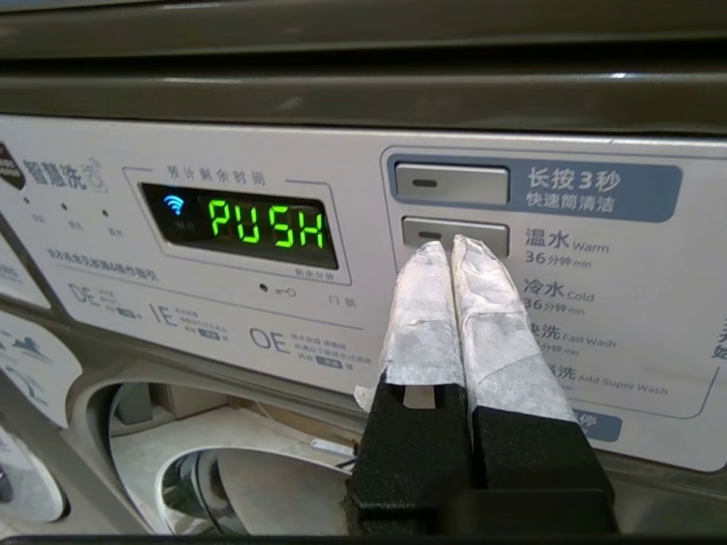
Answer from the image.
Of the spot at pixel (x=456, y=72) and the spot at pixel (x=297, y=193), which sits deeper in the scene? The spot at pixel (x=297, y=193).
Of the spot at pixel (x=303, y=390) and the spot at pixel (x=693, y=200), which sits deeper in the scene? The spot at pixel (x=303, y=390).
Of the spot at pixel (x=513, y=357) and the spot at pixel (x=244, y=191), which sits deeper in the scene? The spot at pixel (x=244, y=191).
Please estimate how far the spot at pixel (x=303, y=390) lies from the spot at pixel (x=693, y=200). Around 16.6 cm.
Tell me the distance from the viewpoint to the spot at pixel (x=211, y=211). Around 17.4 cm.
